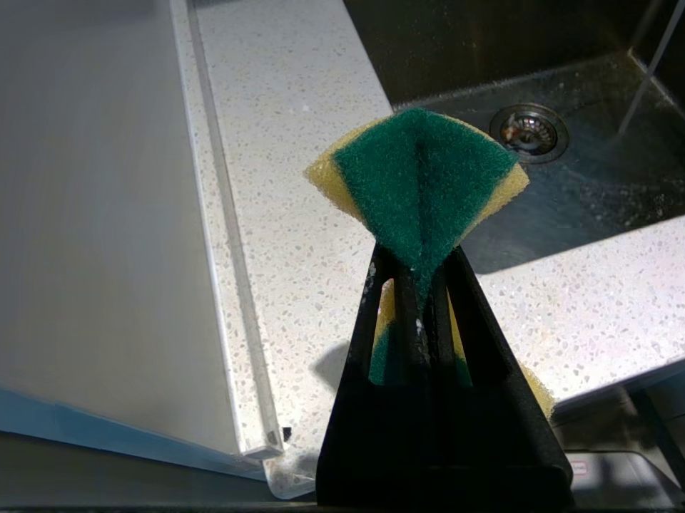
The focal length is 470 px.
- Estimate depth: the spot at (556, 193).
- 63.0 cm.
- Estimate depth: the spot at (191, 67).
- 41.2 cm.
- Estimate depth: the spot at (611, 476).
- 80.2 cm.
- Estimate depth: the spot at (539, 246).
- 59.1 cm.
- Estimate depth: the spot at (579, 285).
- 32.1 cm.
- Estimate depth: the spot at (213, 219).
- 32.6 cm.
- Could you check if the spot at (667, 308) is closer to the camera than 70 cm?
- Yep.
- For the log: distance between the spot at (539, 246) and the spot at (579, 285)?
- 28.6 cm or so.
